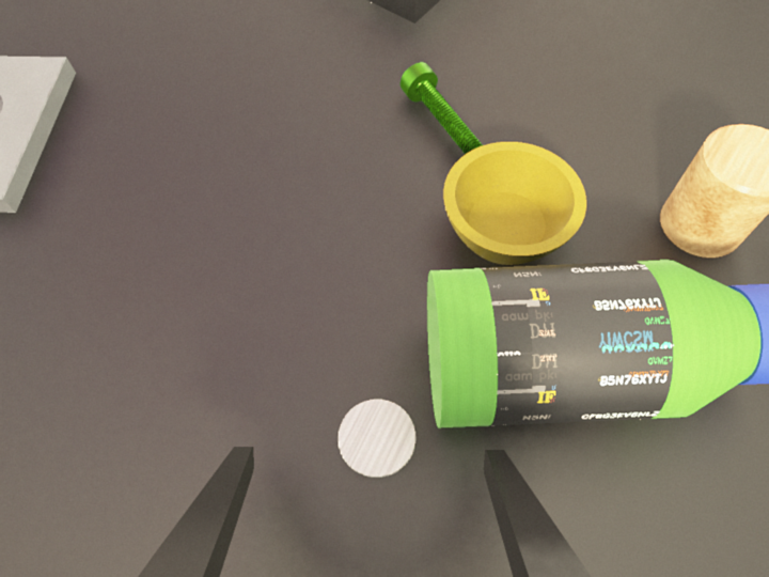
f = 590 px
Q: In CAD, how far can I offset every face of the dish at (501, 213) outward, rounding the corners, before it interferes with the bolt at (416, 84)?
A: 0.3 inches
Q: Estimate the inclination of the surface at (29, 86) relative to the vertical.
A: 90 deg
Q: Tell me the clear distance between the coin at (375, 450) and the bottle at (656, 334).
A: 0.3 inches
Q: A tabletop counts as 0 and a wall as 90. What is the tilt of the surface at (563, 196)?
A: 71 deg
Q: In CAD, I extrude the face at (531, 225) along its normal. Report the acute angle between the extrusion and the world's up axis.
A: 0 deg
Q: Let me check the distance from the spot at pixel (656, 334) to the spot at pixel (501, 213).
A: 3.5 inches
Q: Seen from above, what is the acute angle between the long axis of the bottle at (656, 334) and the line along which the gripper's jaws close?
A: 3 deg
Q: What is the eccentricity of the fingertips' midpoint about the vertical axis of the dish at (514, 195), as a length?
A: 4.1 inches
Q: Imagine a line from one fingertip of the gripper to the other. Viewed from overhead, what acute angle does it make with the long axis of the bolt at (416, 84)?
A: 61 deg
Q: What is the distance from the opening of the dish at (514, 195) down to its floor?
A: 0.7 inches
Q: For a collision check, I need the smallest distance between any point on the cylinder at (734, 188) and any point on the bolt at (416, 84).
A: 2.8 inches
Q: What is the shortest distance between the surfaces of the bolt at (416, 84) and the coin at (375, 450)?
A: 4.1 inches
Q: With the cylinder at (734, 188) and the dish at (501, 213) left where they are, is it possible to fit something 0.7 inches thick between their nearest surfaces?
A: yes
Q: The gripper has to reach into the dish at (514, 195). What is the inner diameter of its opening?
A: 1.7 inches
